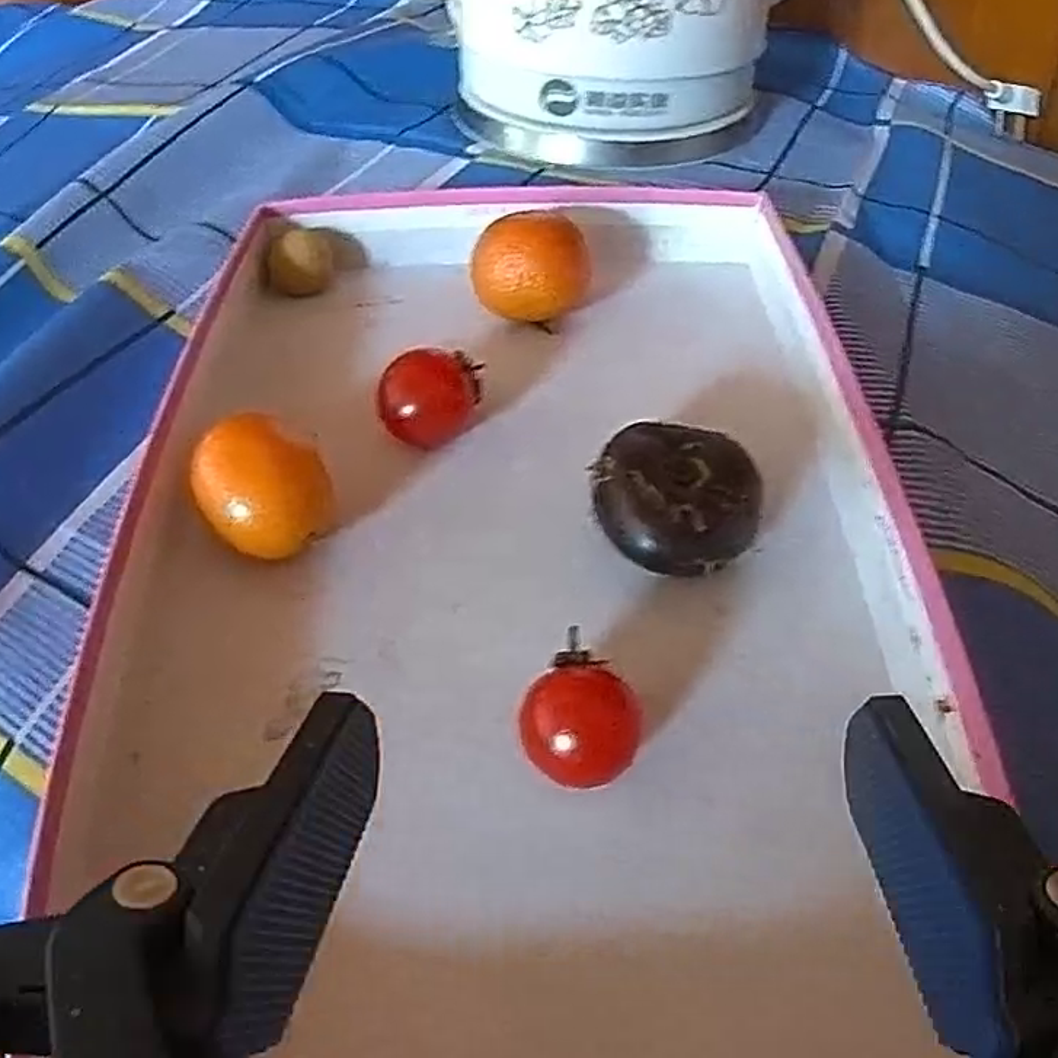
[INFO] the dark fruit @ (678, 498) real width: 0.042m
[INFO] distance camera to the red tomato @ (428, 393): 0.245m
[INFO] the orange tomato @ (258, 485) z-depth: 0.206m
